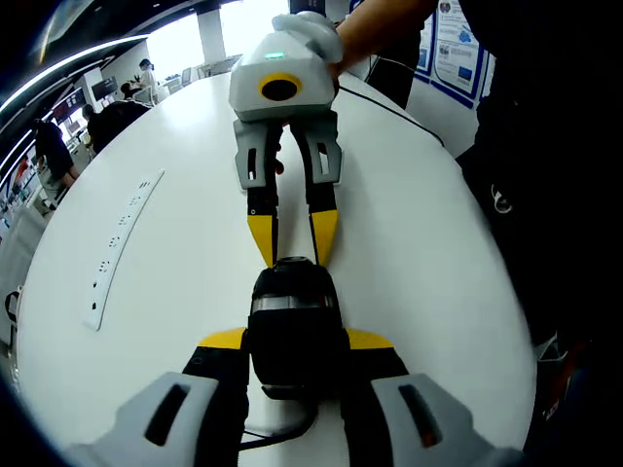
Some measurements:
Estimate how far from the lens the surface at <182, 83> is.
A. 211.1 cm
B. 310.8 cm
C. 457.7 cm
B
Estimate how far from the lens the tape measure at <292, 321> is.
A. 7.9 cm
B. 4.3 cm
A
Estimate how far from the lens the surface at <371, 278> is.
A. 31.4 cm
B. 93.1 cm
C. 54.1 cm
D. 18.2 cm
D
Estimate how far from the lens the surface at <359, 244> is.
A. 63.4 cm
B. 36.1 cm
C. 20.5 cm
C
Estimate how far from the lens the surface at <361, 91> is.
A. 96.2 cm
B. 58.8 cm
B
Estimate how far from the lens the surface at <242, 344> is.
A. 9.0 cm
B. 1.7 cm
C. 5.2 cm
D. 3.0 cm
A
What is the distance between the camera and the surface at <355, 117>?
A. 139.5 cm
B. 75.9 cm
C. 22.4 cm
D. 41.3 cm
D
